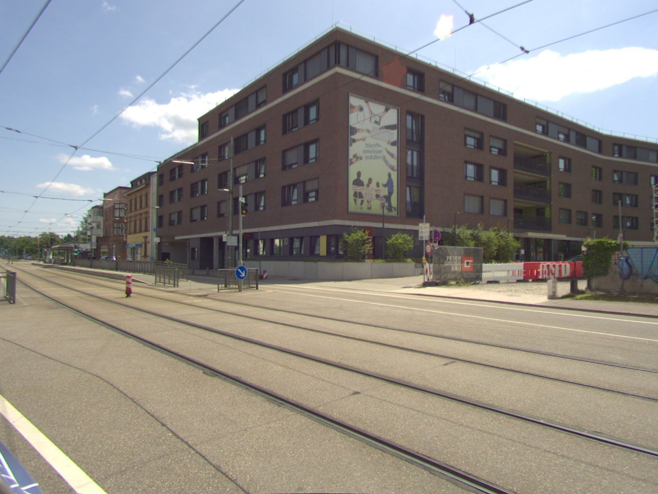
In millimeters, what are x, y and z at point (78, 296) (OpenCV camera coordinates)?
(-9795, 1877, 15854)

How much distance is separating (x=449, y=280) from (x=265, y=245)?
1800 cm

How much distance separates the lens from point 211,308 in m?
12.1

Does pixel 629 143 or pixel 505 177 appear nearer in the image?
pixel 505 177

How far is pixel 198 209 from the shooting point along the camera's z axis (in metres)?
47.3

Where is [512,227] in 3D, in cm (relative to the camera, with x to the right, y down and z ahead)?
(1818, -187, 4104)

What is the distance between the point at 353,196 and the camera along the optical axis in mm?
29639

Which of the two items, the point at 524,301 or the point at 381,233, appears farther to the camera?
the point at 381,233

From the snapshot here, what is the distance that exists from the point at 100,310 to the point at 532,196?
42769 mm

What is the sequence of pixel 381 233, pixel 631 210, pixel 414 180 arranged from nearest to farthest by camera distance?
pixel 381 233, pixel 414 180, pixel 631 210

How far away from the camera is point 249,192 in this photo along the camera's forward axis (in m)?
38.0

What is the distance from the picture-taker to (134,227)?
6869 centimetres

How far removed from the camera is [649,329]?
28.7 ft

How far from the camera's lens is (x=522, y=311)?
12.1m

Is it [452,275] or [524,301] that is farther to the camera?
[452,275]

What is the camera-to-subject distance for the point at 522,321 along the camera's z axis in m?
9.70

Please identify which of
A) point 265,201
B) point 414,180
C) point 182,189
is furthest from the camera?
point 182,189

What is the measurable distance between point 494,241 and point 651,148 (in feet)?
129

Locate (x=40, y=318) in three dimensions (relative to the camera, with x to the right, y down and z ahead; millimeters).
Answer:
(-6994, 1686, 9815)

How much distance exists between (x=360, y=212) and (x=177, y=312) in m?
20.4

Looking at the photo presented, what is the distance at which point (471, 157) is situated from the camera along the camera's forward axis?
123 ft

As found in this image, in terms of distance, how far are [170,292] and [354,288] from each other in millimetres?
9122

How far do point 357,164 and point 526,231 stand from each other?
2247 cm
